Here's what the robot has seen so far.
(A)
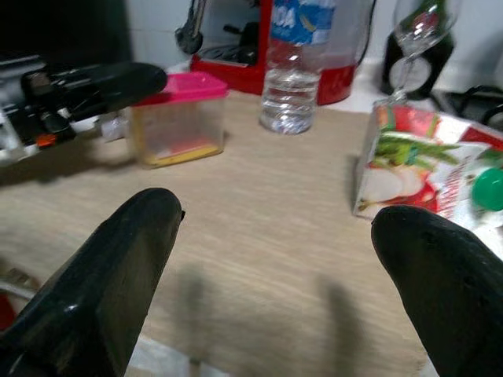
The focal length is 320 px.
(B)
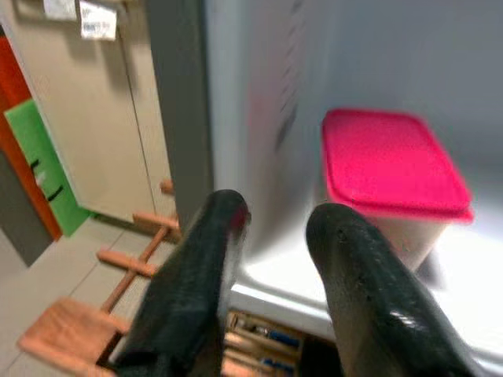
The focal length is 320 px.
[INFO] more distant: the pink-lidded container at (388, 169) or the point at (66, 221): the point at (66, 221)
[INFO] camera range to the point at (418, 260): 17 cm
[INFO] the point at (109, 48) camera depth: 65 cm
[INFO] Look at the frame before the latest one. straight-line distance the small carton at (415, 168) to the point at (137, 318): 18 cm
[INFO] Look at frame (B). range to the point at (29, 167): 88 cm
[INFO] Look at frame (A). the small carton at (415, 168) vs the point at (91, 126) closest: the small carton at (415, 168)
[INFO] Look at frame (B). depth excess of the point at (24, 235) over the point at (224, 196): 86 cm
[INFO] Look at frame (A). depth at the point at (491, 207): 19 cm
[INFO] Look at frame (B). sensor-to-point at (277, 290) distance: 17 cm
